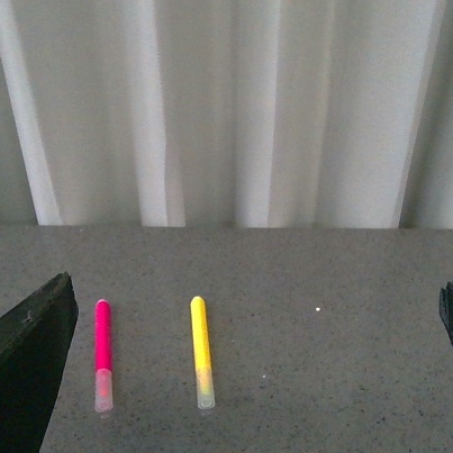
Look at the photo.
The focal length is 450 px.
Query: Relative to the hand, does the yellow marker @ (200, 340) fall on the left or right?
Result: Left
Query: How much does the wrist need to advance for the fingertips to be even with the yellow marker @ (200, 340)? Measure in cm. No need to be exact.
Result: 24 centimetres
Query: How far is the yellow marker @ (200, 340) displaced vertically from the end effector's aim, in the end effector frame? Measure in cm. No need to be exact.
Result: 29 centimetres down
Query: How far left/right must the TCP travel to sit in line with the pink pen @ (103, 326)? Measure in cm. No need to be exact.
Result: 13 centimetres left
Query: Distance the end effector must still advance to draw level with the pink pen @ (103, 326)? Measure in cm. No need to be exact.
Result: 26 centimetres
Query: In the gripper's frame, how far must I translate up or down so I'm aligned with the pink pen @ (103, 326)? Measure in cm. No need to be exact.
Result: 29 centimetres down
